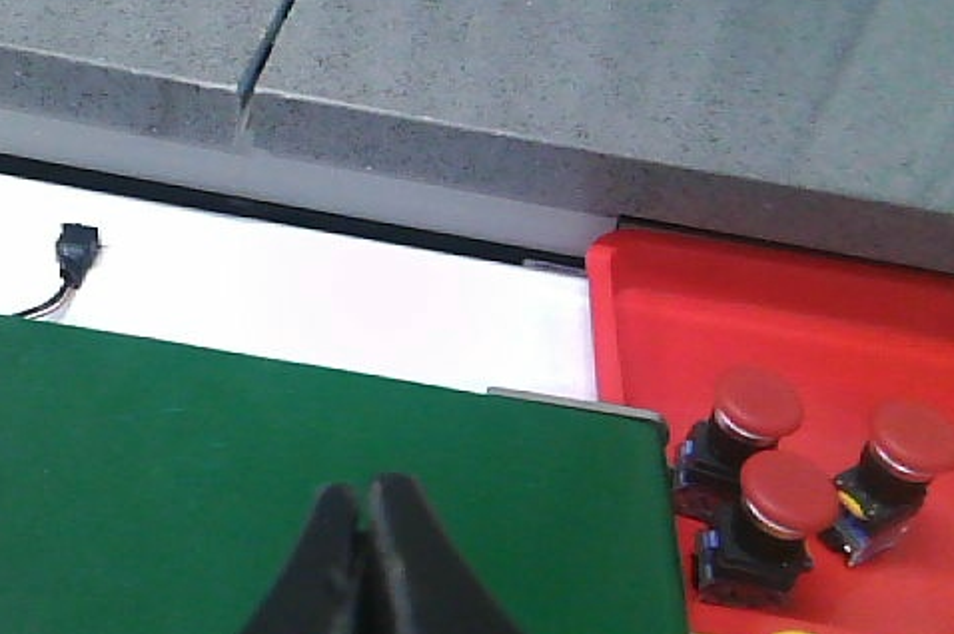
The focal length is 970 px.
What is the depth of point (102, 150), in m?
0.575
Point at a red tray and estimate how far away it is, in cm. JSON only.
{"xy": [863, 333], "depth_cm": 55.1}
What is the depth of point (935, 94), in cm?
58.4
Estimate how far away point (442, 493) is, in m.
0.371
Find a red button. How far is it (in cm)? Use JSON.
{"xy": [755, 401], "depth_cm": 41.1}
